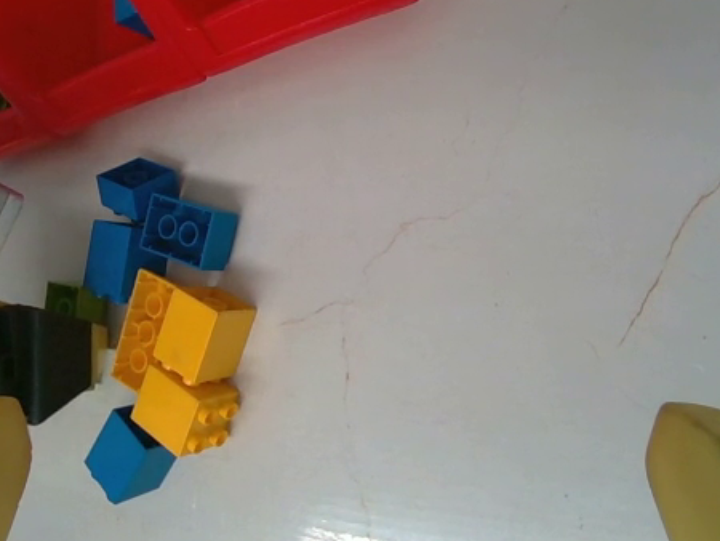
What distance lies between the square yellow-orange brick at column 207, row 327 and the tips of the gripper in m? Round it. Digits only.
0.22

Am I supposed to move up or down in my camera frame to point at the blue lego at column 128, row 463?
down

Relative to my fingertips, how far to the side is the blue brick at column 128, row 186 in m? Round it.
left: 0.11

how much left or right till im lined up with the blue lego at column 128, row 463
Report lengths in m. Round it.
left: 0.11

